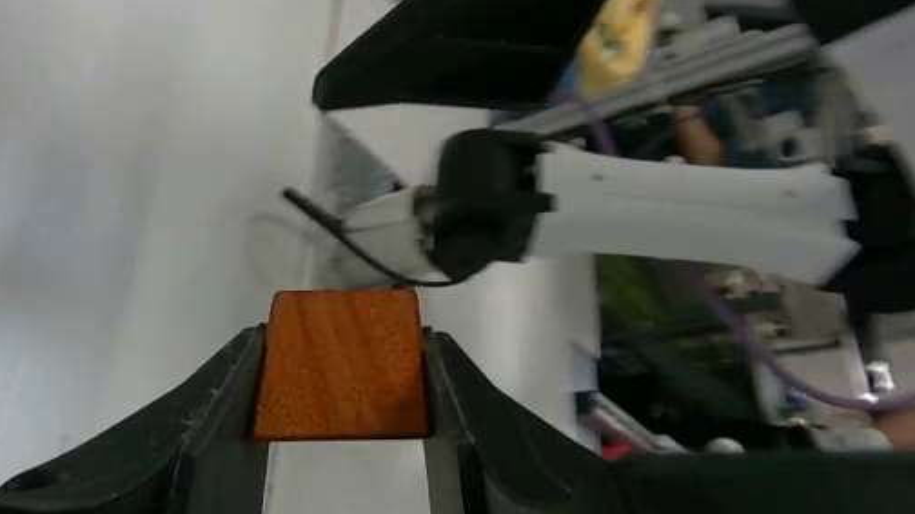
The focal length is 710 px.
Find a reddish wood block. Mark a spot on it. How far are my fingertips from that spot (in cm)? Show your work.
Where the fingertips would meet: at (344, 345), depth: about 14.9 cm
Reddish wood block: at (344, 351), depth: about 12.7 cm
Forward = object depth - fingertip depth = 12.7 - 14.9 = -2.2 cm
Right of the fingertips: about 0.1 cm
Down from the fingertips: about -0.2 cm
Distance = sqrt(forward^2 + right^2 + down^2) = sqrt((-2.2)^2 + 0.1^2 + (-0.2)^2) = 2.2 cm
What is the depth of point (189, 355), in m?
0.412
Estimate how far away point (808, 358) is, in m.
2.605
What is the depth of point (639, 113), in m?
0.765
